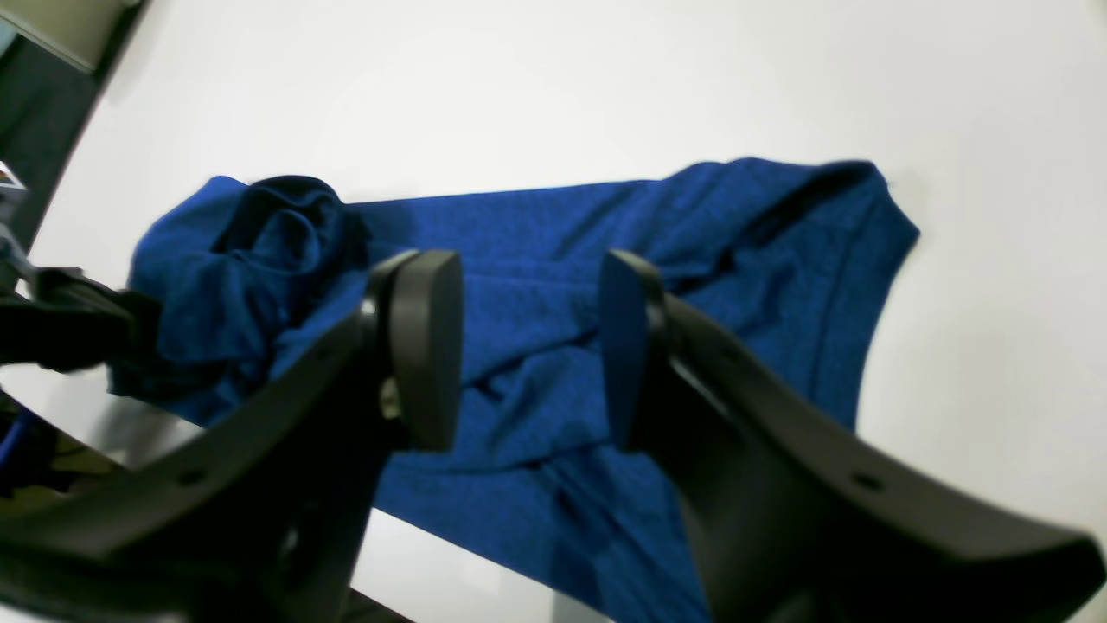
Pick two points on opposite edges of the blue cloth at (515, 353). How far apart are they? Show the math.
Physical size ≈ 18.2 cm
Endpoints: (512, 192), (521, 572)
Size in pixels = √((521 - 512)² + (572 - 192)²) = 380 px
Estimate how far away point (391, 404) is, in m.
0.086
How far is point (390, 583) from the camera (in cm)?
22.4
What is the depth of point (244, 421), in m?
0.065
